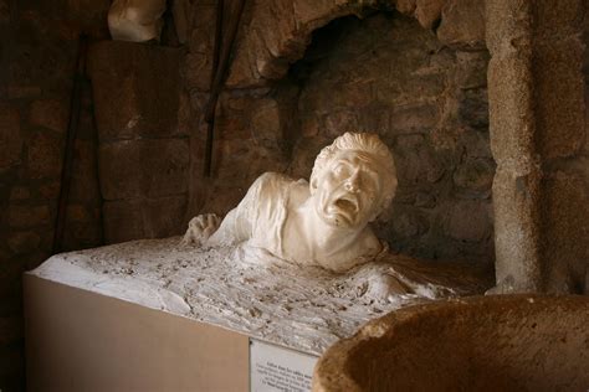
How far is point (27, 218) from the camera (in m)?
2.822
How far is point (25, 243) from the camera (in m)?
2.811
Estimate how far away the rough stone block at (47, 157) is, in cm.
286.9
